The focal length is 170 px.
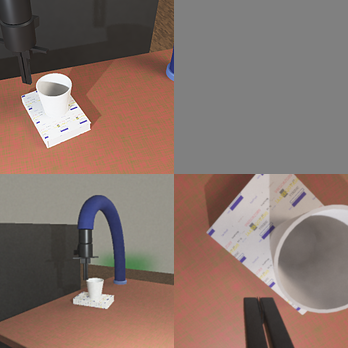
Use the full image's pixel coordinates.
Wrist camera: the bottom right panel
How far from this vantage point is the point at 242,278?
0.253 m

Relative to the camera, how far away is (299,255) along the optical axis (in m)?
0.221

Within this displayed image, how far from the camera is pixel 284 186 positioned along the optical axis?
0.654 feet

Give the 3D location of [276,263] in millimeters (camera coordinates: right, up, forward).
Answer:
(12, -2, 132)

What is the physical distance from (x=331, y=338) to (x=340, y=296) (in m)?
0.178

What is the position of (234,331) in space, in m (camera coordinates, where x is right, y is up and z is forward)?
(-0.044, -0.114, 0.276)

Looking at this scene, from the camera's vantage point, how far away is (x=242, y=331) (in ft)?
0.912

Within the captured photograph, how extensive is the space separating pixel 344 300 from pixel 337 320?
0.161 m

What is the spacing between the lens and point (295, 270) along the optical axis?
0.209 m

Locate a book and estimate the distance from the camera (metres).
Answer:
(262,218), 0.206 metres

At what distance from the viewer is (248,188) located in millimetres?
194

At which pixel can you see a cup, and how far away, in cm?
[327,257], 19.8 cm

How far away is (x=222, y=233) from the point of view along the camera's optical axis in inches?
8.02

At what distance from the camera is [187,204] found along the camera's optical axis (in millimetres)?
213
